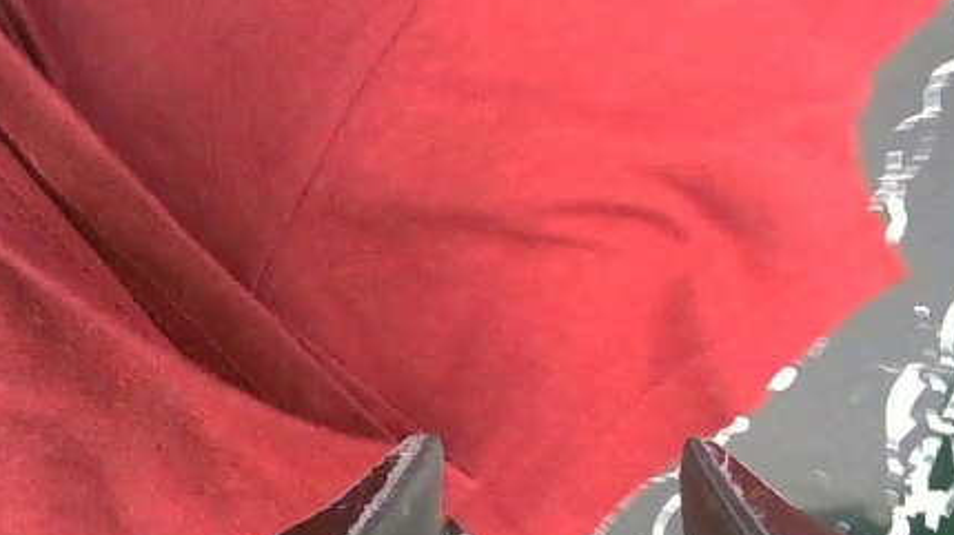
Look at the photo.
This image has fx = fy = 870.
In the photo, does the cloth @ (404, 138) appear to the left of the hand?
yes
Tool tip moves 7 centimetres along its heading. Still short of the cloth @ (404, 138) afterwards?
yes
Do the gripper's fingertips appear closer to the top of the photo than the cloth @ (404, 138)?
no
